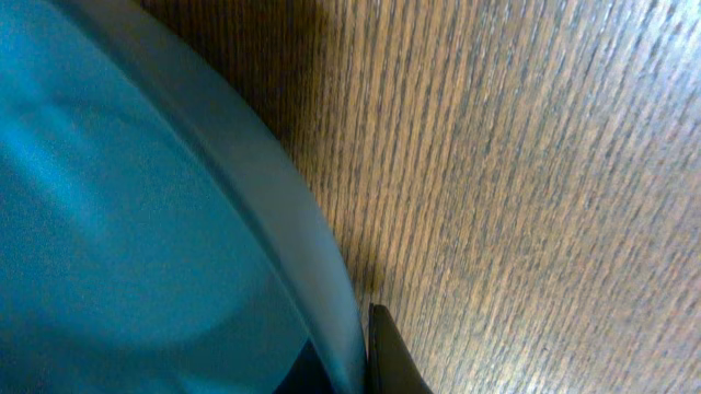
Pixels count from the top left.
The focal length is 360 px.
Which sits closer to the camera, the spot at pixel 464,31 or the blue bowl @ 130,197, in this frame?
the spot at pixel 464,31
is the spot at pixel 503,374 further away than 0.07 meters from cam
yes
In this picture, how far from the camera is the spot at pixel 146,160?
0.101 meters
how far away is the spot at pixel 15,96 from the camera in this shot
0.102 meters
